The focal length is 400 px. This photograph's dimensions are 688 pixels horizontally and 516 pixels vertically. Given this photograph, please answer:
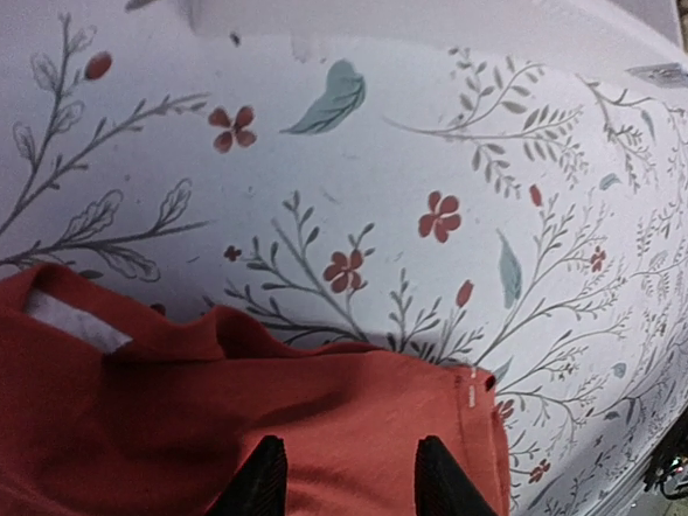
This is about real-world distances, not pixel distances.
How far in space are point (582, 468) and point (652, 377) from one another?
0.323 feet

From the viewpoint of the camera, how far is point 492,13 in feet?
0.269

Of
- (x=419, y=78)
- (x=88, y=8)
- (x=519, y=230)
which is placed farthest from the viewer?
(x=519, y=230)

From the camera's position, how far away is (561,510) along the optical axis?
8.58 inches

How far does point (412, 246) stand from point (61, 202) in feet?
0.324

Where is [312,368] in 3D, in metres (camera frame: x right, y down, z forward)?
(-0.009, 0.030, 0.104)

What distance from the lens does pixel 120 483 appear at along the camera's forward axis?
0.084 metres

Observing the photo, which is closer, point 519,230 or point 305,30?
point 305,30

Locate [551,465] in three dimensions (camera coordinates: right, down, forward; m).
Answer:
(0.121, 0.122, 0.190)

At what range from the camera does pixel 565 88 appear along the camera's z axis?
0.140m

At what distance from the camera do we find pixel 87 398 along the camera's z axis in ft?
0.264

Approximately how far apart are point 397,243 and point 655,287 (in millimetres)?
214

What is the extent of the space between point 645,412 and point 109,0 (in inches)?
16.09

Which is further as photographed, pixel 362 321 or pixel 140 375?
pixel 362 321

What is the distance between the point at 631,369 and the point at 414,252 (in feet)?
0.692

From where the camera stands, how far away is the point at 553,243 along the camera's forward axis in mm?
150

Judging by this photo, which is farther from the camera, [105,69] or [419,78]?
[419,78]

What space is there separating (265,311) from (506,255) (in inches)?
3.48

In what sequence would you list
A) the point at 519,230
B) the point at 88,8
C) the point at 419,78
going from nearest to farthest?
1. the point at 88,8
2. the point at 419,78
3. the point at 519,230

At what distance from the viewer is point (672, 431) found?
311mm

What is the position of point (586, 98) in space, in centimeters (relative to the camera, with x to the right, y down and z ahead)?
(11.0, -7.2, 14.7)

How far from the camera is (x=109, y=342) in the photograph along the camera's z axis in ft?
0.281

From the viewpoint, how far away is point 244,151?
0.095 meters
